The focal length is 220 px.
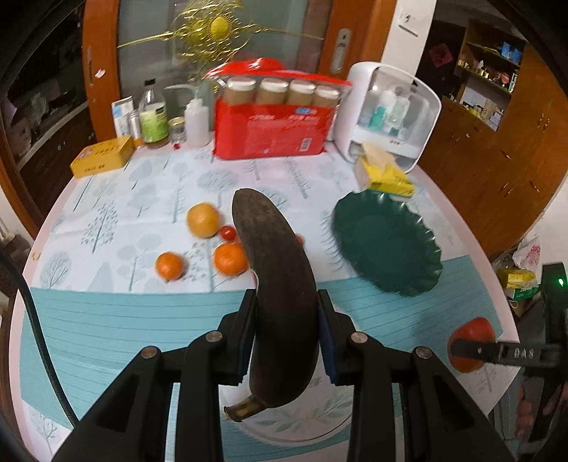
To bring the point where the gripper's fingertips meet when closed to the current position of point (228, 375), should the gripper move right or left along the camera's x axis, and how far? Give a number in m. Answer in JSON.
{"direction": "left", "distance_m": 0.018}

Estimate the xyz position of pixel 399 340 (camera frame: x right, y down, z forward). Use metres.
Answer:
(0.173, 0.147, 0.266)

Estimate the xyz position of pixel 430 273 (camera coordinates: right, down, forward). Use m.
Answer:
(0.269, 0.059, 0.329)

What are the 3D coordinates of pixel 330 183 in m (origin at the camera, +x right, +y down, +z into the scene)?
(0.108, -0.130, 0.476)

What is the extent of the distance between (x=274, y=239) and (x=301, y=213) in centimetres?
29.0

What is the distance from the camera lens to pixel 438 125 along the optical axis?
58.61 inches

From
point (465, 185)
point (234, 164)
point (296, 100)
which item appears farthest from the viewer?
point (465, 185)

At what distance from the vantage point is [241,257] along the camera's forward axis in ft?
0.93

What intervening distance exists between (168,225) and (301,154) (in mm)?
367

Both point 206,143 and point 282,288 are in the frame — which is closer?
point 282,288

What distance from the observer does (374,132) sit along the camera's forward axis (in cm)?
46.0

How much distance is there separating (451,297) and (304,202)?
35.6 cm

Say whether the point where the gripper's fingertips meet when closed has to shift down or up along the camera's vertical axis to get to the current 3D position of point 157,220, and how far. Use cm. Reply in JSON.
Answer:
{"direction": "up", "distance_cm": 7.0}

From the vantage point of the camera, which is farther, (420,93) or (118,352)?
(420,93)

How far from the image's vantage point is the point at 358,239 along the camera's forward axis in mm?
368

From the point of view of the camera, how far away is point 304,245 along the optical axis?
1.157ft

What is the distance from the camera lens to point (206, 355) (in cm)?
6.4

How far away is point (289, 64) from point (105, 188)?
610mm

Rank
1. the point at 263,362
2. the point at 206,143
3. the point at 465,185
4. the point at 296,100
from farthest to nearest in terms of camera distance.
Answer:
the point at 465,185
the point at 206,143
the point at 296,100
the point at 263,362

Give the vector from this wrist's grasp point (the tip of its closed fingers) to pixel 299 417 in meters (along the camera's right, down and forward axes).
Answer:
(0.020, 0.170, 0.062)

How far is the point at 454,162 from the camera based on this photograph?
1425 millimetres

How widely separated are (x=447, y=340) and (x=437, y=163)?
2039 mm

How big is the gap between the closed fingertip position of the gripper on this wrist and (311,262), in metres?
0.21

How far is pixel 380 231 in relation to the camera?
0.39 meters

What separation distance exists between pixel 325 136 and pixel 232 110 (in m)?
0.25

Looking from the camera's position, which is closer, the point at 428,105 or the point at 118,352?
the point at 118,352

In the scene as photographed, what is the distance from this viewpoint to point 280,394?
92mm
